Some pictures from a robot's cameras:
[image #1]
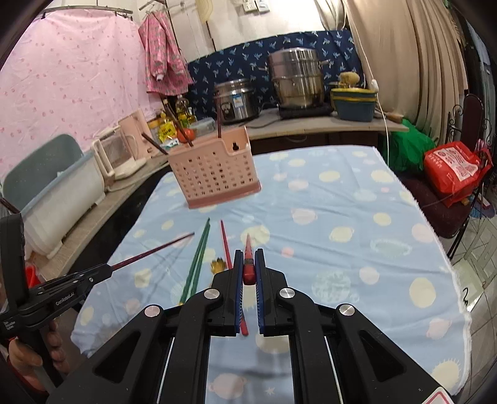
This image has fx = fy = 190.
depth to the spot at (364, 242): 25.8 centimeters
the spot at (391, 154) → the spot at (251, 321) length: 98.1 centimeters
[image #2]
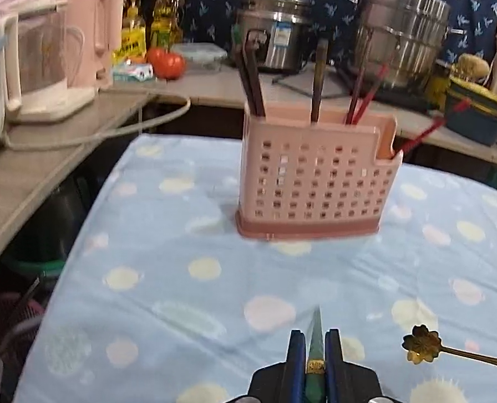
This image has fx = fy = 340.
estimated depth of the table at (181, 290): 32.5 centimeters
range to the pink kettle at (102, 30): 59.3 centimeters
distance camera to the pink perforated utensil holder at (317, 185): 37.0 centimeters
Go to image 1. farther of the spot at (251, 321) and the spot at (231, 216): the spot at (231, 216)
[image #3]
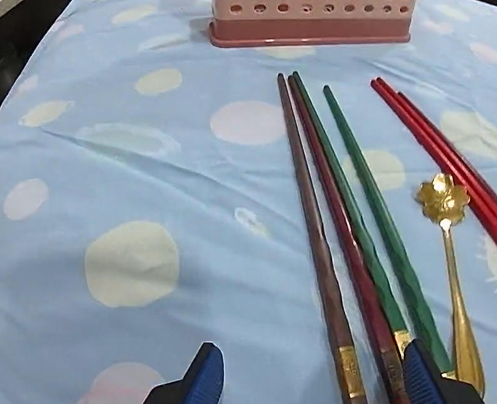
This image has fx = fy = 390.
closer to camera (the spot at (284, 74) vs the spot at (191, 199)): the spot at (191, 199)
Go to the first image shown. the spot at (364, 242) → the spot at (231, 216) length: 25.9 centimeters
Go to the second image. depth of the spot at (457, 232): 44.4 centimeters
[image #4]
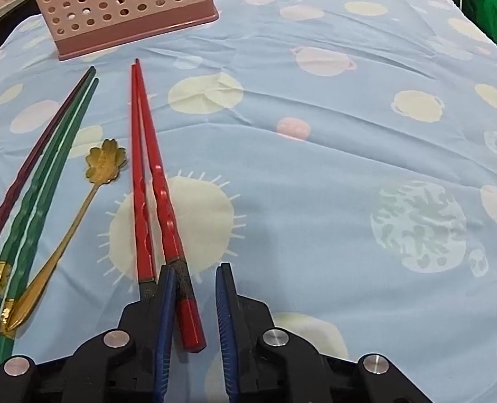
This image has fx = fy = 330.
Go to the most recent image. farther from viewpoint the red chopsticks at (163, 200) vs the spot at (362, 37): the spot at (362, 37)
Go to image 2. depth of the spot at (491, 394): 22.0 centimeters
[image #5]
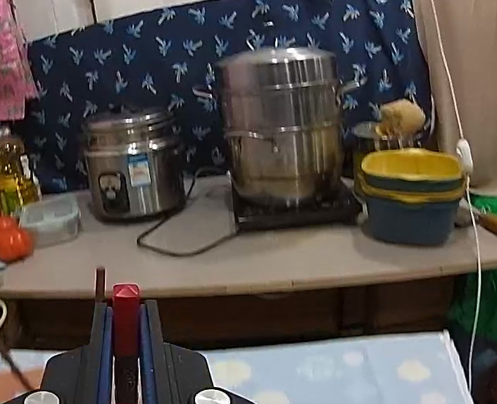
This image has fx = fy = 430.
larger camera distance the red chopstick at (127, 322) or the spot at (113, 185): the spot at (113, 185)
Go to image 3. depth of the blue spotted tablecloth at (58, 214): 18.9 centimeters
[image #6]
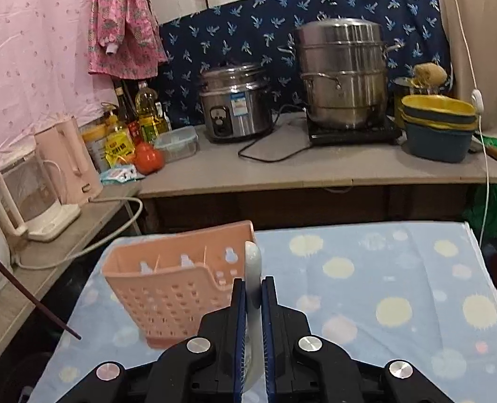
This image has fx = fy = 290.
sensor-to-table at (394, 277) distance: 39.7 centimeters
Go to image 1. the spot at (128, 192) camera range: 53.9 centimeters
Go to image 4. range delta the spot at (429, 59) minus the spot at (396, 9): -7.6 centimeters
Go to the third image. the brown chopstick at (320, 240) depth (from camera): 17.0 centimeters
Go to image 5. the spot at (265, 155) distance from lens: 89.8 centimeters
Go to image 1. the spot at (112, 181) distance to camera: 68.0 centimeters
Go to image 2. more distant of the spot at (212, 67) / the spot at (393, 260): the spot at (212, 67)
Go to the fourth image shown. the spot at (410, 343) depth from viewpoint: 10.8 centimeters
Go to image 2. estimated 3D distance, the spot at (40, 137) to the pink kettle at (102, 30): 27.0 centimeters
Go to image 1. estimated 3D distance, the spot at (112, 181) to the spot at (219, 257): 69.3 centimeters
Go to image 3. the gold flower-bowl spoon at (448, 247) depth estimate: 16.7 centimeters
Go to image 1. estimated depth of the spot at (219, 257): 31.4 centimeters
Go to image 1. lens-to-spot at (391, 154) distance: 74.4 centimeters
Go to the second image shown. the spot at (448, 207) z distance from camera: 50.4 centimeters
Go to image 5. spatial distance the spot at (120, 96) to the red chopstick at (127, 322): 121.9 centimeters
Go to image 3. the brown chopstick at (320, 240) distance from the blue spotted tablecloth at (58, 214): 13.6 centimeters
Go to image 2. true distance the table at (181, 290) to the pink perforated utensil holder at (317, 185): 18.2 centimeters
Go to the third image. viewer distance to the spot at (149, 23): 35.7 centimeters
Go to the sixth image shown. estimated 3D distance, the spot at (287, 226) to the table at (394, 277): 47.7 centimeters
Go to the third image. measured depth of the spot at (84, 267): 16.7 centimeters
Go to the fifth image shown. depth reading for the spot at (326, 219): 93.8 centimeters
